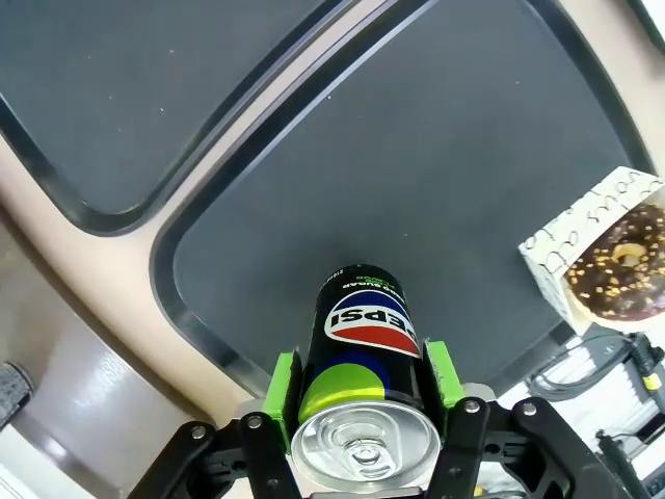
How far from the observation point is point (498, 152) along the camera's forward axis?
0.213 meters

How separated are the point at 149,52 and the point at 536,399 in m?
0.267

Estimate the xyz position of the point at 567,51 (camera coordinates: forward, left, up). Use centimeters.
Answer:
(18.5, -15.3, 13.2)

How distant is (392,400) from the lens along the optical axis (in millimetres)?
103

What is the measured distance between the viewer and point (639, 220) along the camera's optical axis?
0.177 meters

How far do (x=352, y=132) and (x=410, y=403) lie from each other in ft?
0.525

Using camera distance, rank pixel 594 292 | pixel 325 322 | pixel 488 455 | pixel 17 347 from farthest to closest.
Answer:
1. pixel 17 347
2. pixel 594 292
3. pixel 325 322
4. pixel 488 455

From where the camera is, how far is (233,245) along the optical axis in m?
0.241

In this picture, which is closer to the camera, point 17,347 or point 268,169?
point 268,169

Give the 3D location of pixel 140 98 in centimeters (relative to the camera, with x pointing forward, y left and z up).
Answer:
(20.8, 12.4, 10.1)

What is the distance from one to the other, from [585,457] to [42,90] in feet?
1.170

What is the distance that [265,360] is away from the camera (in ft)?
0.892

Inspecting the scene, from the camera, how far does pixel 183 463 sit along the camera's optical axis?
3.27 inches

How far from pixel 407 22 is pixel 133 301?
272 millimetres

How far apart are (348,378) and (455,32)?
19.9 cm

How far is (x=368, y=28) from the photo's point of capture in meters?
0.192

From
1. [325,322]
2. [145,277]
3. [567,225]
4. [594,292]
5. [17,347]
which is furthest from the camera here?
[17,347]

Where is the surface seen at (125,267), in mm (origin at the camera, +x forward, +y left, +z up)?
(252, 154, -10)

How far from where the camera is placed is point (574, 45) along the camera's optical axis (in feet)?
0.600

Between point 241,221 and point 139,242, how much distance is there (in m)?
0.081

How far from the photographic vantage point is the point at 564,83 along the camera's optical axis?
0.194 m

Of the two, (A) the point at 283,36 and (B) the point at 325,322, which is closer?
(B) the point at 325,322
